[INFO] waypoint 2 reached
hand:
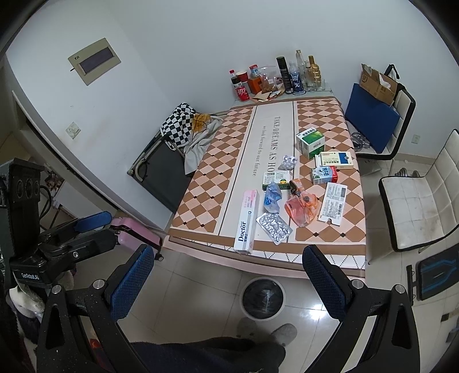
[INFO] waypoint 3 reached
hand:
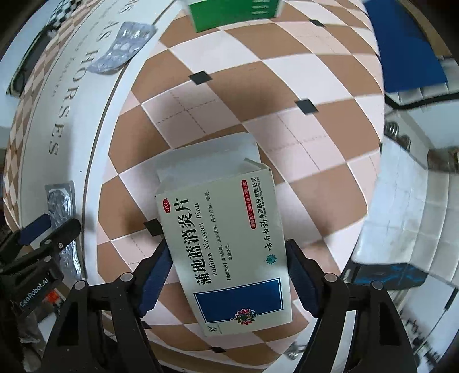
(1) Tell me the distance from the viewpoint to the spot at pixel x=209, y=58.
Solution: Roughly 12.6 centimeters
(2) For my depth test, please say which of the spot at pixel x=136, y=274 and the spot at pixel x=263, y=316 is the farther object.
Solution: The spot at pixel x=263, y=316
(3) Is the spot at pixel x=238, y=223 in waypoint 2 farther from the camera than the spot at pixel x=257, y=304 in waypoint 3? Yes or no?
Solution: Yes
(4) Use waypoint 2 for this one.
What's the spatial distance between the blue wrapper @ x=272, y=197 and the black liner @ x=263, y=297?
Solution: Roughly 76.8 centimeters
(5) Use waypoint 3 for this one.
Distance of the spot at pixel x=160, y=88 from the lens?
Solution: Roughly 13.2 centimeters
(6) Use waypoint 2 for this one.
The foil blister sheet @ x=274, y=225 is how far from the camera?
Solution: Roughly 50.0 centimeters
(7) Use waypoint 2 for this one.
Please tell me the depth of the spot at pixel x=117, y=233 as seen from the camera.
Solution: Roughly 112.8 centimeters
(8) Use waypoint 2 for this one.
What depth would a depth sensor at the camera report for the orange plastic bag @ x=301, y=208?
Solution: Roughly 46.9 centimeters
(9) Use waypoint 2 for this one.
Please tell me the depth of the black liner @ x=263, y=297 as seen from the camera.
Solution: Roughly 93.7 centimeters
